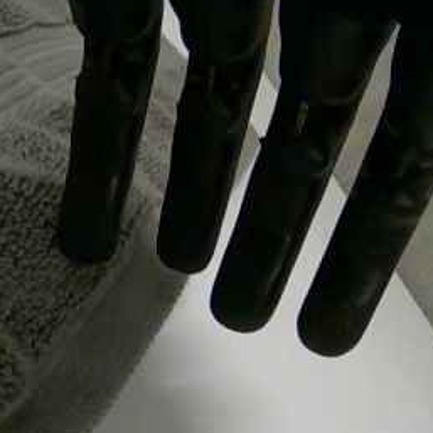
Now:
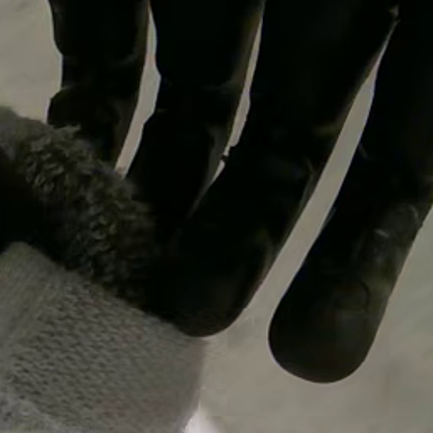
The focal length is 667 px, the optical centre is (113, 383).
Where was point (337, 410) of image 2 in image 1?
out of view
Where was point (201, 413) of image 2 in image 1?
out of view
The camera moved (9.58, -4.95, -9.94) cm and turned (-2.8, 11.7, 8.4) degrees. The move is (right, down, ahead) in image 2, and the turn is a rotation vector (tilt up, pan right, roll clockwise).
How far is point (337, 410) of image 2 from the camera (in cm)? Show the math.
Match in image 1: out of view, so can't triangulate
Depth by eye ≈ 58.3 cm
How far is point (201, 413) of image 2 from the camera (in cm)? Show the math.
Match in image 1: out of view, so can't triangulate
Depth by eye ≈ 63.4 cm
